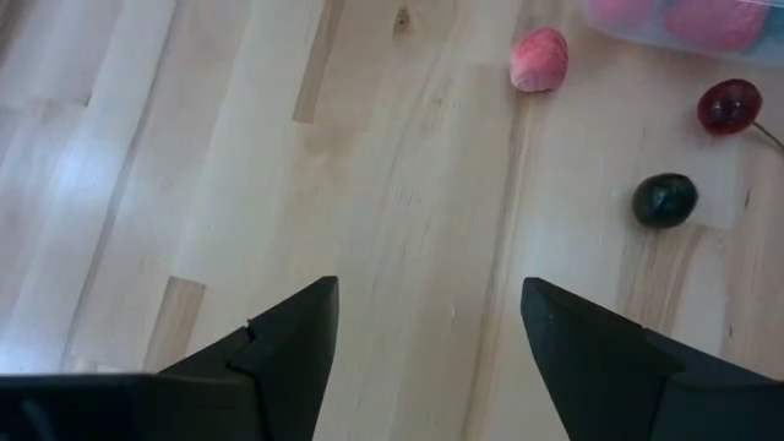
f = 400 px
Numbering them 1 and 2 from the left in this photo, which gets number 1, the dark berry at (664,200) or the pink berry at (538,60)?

the pink berry

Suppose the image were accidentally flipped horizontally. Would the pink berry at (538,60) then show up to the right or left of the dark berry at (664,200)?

right

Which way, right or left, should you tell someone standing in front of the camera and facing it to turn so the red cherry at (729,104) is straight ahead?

left

